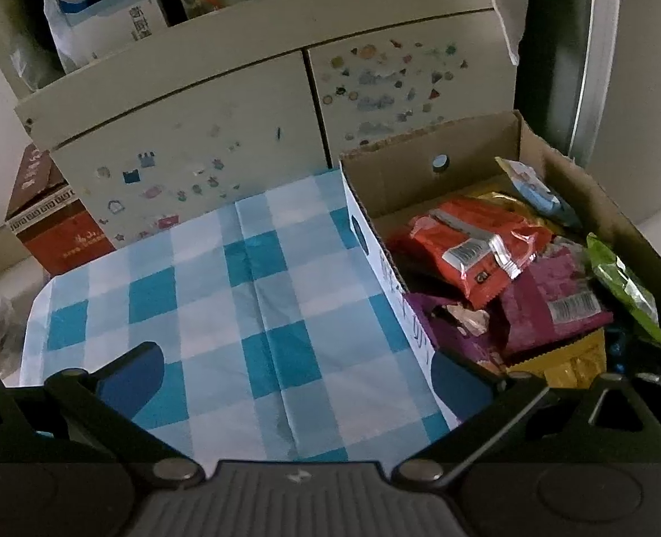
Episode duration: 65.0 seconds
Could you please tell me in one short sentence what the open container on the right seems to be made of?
It seems to be made of cardboard.

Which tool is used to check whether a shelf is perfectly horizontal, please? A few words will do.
A spirit level

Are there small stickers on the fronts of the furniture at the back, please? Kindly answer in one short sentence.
Yes, there are small stickers on the fronts.

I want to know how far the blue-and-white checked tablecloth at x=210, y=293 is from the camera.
37.0 cm

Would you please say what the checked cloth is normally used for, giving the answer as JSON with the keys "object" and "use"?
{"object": "checked cloth", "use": "covering and protecting a table"}

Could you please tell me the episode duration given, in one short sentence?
The episode duration is 65.0 seconds.

